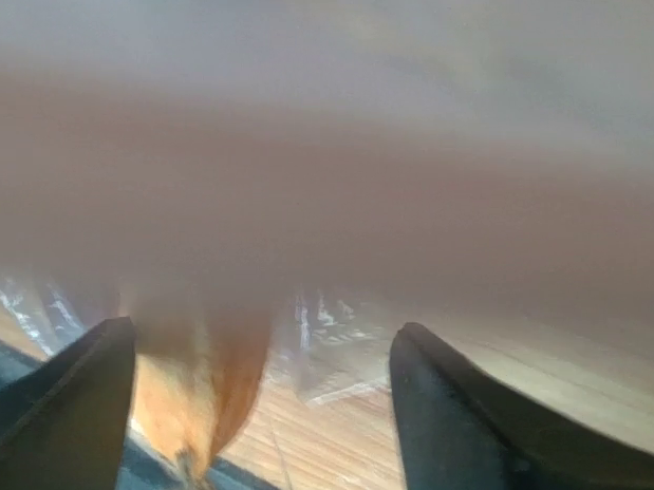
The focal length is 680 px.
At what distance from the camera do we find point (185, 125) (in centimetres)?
16.8

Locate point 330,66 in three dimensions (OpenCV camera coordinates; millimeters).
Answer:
(0, -38, 147)

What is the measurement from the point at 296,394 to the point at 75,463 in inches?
4.38

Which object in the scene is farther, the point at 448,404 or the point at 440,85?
the point at 440,85

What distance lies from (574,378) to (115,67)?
134 mm

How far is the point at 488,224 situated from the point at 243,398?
0.333ft

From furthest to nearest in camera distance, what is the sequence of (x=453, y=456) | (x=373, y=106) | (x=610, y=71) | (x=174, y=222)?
(x=174, y=222), (x=373, y=106), (x=610, y=71), (x=453, y=456)

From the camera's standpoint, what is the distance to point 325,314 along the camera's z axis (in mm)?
182

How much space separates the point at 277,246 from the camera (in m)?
0.176

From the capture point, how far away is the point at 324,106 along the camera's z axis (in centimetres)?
15.2

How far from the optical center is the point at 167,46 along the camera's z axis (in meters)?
0.160

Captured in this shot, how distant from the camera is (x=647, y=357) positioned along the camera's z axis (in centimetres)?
15.3

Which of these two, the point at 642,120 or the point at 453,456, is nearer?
the point at 453,456

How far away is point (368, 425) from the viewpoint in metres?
0.199

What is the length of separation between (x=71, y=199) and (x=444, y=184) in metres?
0.110

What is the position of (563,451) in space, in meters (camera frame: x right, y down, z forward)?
(0.027, 0.023, 0.080)

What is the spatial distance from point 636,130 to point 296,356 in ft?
0.349

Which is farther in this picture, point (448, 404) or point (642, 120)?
point (642, 120)

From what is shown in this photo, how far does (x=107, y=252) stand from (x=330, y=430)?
0.283 ft

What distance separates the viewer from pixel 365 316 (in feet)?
0.584

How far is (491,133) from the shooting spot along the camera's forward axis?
0.462 feet

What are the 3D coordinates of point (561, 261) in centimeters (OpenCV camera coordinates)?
(4.9, 0.3, 14.9)

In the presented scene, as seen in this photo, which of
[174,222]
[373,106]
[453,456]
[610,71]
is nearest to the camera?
[453,456]
